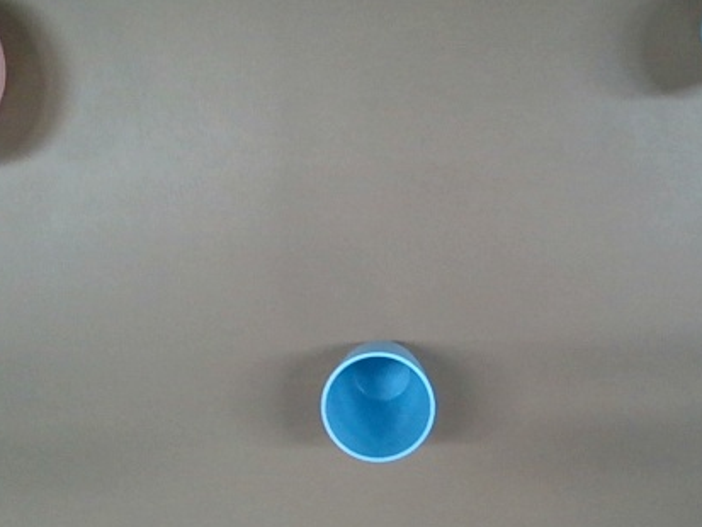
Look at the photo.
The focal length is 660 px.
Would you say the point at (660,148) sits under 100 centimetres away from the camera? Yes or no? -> Yes.
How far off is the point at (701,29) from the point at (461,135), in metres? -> Roughly 0.203 metres.
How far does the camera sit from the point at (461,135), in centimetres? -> Roughly 53.0 centimetres.
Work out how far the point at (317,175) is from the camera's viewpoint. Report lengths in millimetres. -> Roughly 541 millimetres.
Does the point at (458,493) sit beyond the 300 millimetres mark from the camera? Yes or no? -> Yes.
